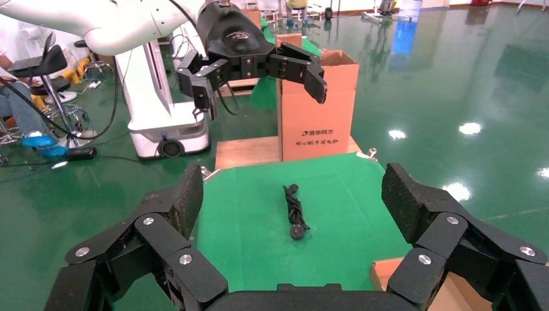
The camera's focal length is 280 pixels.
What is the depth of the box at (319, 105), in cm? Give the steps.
Physical size ≈ 43.0 cm
Endpoints: (278, 105), (353, 105)
Size in the image = 353 - 278 = 75 px
Distance = focal length · physical size / size in the image = 280 · 43.0 / 75 = 160.5 cm
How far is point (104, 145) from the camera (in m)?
2.71
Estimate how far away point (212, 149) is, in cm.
250.6
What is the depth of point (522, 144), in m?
2.23
